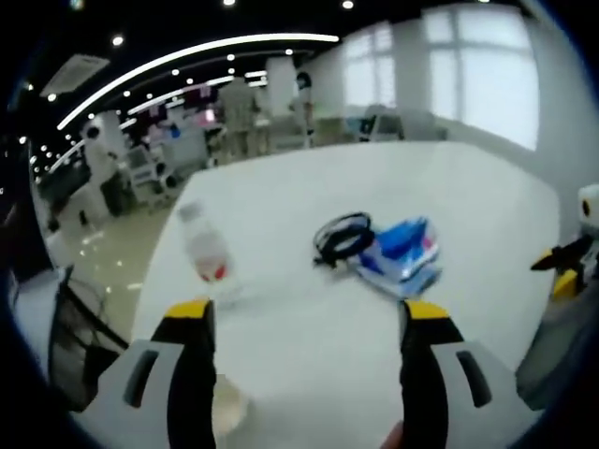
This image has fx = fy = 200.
**Question:** Give me the depth of the bottle at (208, 254).
**Answer:** about 0.22m

**Question:** Give me the depth of the point at (153, 117).
**Answer:** about 2.15m

**Question:** Give me the depth of the point at (292, 293).
**Answer:** about 0.30m

**Question:** Give me the depth of the point at (241, 56).
**Answer:** about 3.65m

**Question:** Give me the depth of the point at (324, 61).
**Answer:** about 3.97m

**Question:** Give me the depth of the point at (415, 115).
**Answer:** about 1.29m

**Question:** Judging from the image, how far is the point at (187, 314) from the bottle at (208, 254)?
**Answer:** about 0.16m

